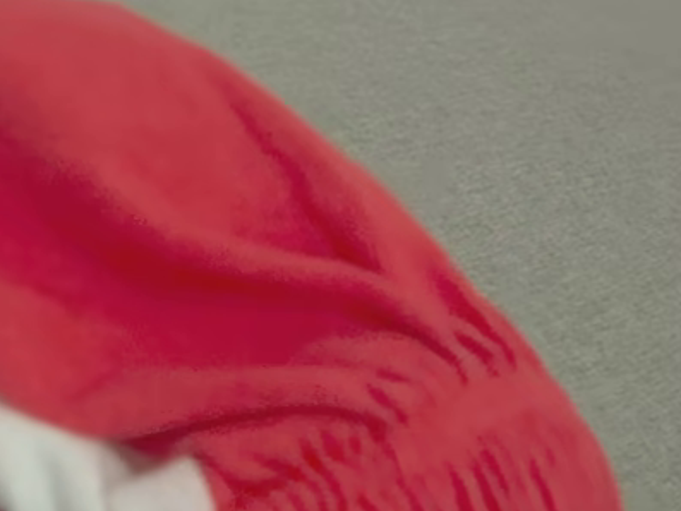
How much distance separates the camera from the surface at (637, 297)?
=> 238 millimeters.
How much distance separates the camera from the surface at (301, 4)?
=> 291 millimeters.
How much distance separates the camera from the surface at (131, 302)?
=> 87 millimeters.
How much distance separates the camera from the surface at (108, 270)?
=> 88 millimeters.
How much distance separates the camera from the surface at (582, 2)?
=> 374 millimeters.
